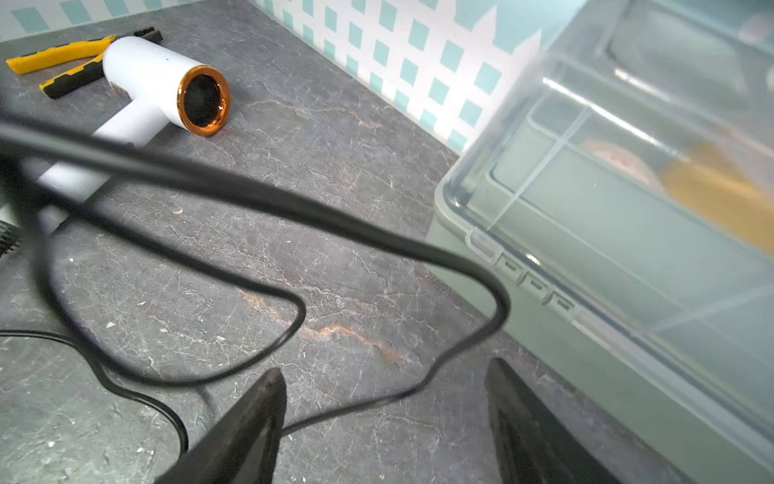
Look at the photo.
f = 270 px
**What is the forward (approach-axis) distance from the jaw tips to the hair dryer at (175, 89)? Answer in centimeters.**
~25.9cm

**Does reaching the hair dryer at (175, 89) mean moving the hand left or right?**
left

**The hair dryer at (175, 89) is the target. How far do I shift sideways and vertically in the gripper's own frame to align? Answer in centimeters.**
left 22.2cm, up 8.8cm

